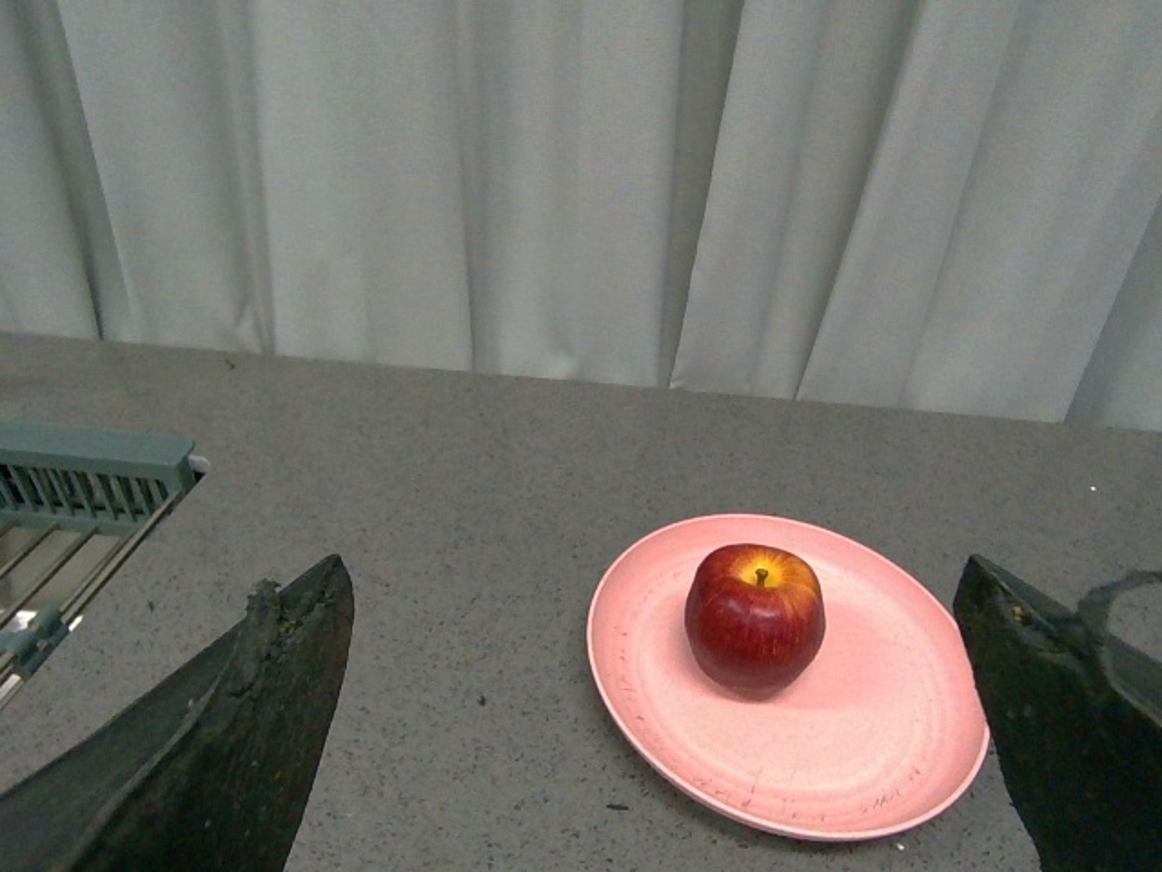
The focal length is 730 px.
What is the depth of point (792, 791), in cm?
36.9
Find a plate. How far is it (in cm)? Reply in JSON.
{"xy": [892, 729], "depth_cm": 40.0}
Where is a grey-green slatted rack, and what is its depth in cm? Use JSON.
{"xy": [82, 493], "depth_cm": 62.5}
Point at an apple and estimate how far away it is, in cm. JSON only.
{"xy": [754, 616], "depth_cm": 37.5}
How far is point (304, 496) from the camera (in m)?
0.566
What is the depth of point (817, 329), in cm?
67.8
